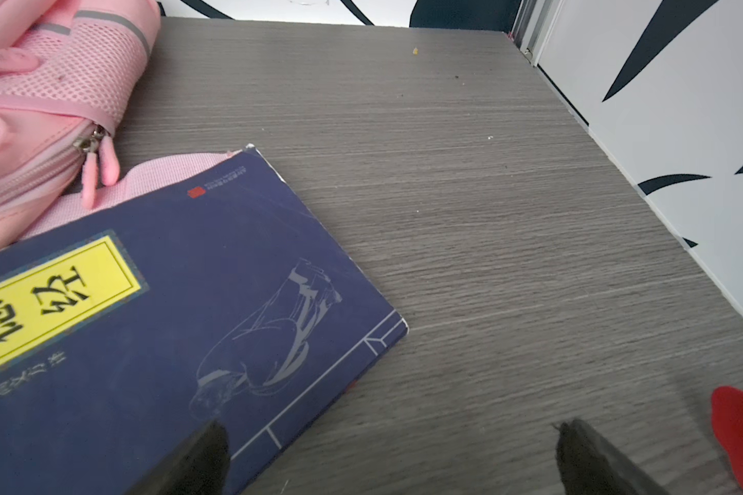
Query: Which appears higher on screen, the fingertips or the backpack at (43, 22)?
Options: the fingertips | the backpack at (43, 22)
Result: the backpack at (43, 22)
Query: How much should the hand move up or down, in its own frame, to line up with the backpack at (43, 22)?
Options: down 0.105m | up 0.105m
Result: up 0.105m
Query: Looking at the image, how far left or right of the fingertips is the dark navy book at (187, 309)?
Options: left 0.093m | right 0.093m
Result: left 0.093m
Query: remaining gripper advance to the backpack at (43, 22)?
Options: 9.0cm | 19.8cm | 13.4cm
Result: 19.8cm
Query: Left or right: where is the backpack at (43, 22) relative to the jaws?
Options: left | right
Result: left
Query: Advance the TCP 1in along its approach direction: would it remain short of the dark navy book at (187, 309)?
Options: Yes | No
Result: Yes
